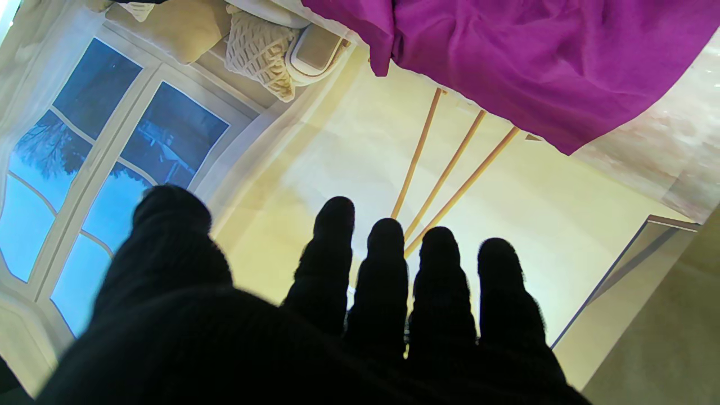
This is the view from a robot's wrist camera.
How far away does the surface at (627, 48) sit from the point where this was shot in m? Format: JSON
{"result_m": 0.180}
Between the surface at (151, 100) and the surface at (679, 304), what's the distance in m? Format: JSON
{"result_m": 0.953}
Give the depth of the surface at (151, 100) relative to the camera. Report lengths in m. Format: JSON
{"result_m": 0.749}
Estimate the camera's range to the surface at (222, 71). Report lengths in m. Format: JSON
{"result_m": 0.749}
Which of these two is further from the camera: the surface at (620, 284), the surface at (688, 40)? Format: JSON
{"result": "surface at (620, 284)"}
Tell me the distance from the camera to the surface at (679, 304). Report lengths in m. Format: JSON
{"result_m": 0.162}
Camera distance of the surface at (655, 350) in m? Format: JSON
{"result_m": 0.161}
